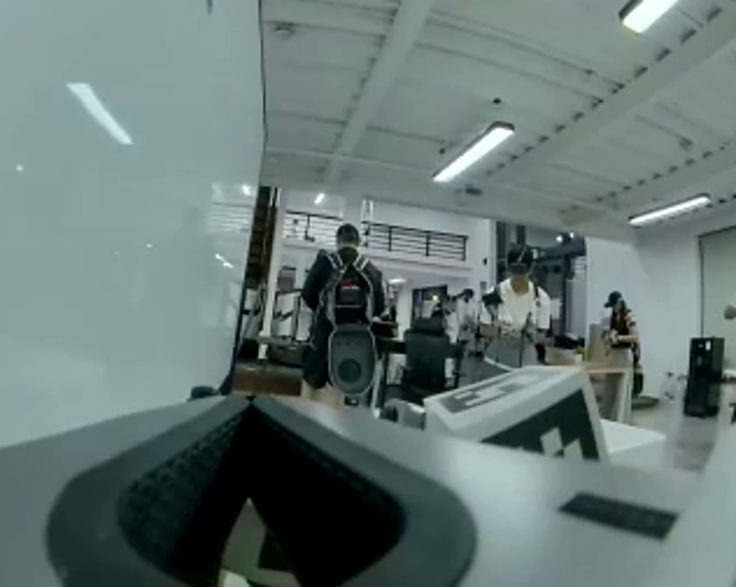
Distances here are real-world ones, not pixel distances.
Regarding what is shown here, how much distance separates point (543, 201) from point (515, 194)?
1.208 ft

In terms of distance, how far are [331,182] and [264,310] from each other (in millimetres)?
1389

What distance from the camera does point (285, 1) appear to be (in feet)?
5.24

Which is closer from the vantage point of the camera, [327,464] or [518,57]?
[327,464]

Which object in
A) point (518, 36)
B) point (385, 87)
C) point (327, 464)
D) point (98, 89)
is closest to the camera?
point (327, 464)

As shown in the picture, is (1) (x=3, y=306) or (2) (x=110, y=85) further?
(2) (x=110, y=85)

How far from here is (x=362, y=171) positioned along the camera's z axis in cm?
334.4

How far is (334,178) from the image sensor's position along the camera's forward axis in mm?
3278

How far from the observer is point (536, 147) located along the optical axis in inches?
124.30

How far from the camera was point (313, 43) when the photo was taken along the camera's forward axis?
6.499ft

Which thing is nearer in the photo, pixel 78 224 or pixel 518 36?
pixel 78 224

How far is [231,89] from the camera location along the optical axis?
458 mm

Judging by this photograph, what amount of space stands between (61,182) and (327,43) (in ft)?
8.11

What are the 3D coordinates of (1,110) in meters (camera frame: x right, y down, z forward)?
(-0.124, -0.062, 0.067)

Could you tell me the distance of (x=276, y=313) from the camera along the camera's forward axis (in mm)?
3225

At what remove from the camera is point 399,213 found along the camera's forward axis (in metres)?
3.53

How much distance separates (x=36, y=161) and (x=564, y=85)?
3.12m

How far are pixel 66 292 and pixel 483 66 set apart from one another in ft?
9.07

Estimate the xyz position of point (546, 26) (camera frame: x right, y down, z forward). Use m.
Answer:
(1.198, -1.511, 1.800)

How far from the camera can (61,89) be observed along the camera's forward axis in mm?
96

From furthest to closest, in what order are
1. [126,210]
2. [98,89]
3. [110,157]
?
[126,210] → [110,157] → [98,89]

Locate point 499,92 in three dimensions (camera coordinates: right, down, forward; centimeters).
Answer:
(108.4, -146.3, 249.2)

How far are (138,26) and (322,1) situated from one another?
212.7 cm
